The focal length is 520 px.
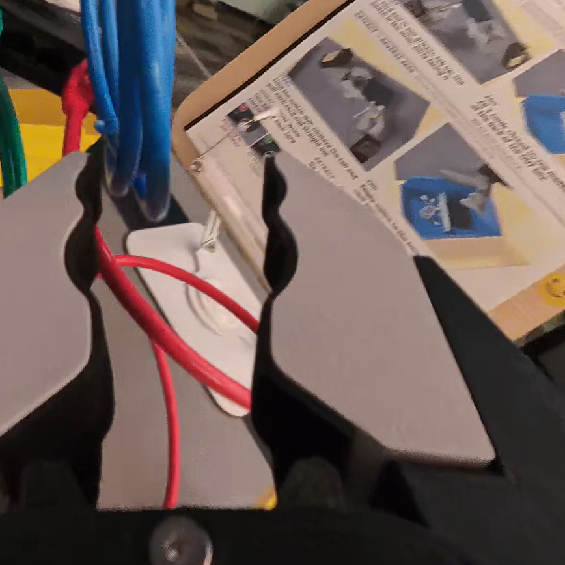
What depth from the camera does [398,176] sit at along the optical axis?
0.47m

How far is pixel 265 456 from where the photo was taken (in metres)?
0.55

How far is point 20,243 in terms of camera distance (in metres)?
0.09

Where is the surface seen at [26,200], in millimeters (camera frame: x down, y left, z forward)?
(-17, 52, 98)

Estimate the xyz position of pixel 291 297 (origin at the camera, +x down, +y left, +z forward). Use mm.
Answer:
(1, -1, 88)

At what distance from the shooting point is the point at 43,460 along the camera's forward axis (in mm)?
70

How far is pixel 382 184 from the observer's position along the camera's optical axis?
46.9cm

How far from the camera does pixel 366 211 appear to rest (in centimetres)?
10.8

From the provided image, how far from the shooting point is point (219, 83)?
495 mm

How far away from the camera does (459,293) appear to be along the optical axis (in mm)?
93

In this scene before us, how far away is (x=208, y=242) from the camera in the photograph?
63.0 centimetres
